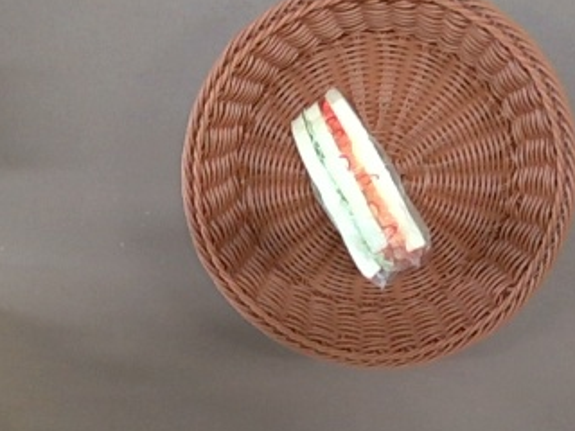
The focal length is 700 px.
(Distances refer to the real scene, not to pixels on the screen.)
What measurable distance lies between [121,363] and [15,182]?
0.588 ft

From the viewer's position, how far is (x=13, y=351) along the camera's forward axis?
0.630 metres

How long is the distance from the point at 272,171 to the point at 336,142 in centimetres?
7.8

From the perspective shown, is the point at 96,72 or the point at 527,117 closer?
the point at 527,117

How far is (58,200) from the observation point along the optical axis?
599mm

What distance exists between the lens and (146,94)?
1.891ft

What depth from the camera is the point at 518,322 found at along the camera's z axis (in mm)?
587

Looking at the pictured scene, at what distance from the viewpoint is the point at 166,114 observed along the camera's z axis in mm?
578

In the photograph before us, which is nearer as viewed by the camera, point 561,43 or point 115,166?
point 561,43

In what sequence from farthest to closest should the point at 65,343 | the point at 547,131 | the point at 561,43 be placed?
the point at 65,343
the point at 561,43
the point at 547,131

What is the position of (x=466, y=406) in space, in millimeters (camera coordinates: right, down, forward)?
(161, 172, 606)

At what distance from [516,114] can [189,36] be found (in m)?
0.261

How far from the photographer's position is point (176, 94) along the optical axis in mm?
574

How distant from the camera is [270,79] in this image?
0.552 metres

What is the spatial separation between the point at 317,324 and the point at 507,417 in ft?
0.660

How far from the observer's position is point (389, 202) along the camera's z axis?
1.542 feet

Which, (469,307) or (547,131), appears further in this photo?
(469,307)

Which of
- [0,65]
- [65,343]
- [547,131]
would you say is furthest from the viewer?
[65,343]

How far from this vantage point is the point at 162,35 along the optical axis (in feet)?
1.858

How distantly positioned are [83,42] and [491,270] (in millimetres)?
370

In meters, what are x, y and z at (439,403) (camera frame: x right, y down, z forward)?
(0.136, 0.169, 0.607)

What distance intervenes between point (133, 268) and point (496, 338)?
320mm

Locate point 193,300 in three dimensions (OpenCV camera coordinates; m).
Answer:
(-0.081, 0.075, 0.607)
